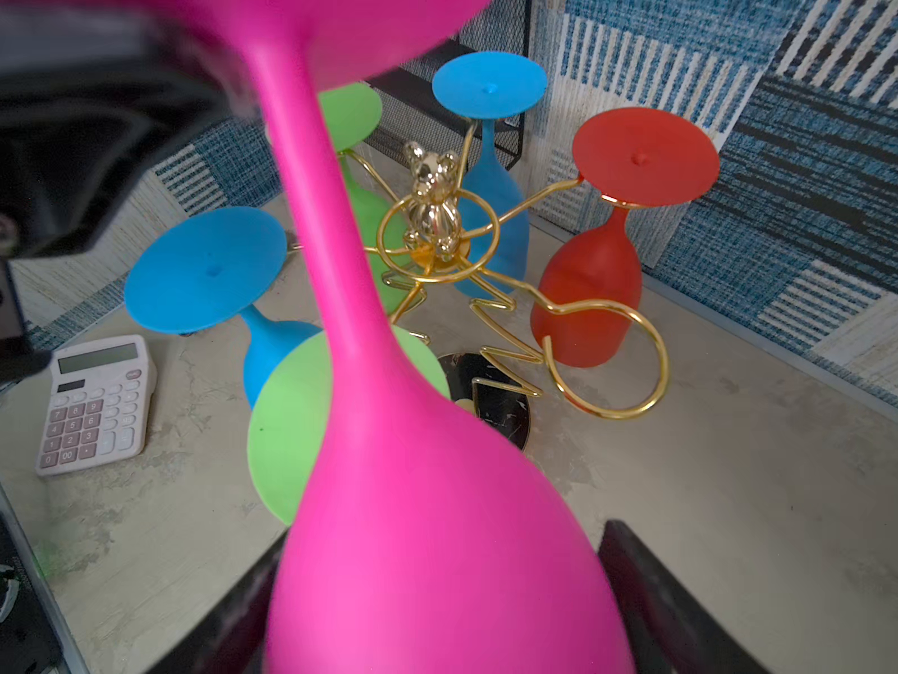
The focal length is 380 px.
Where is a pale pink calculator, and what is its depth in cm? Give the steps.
Location: (105, 370)
Edge pixels: (49, 399), (147, 414)
Size in the image = sqrt((147 - 49)^2 + (414 - 399)^2) = 99 px
Real size ≈ 12.8 cm
Depth = focal length * real size / size in the image = 380 * 12.8 / 99 = 49.1 cm
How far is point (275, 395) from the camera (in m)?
0.146
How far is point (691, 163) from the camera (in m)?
0.201
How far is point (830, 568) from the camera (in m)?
0.367
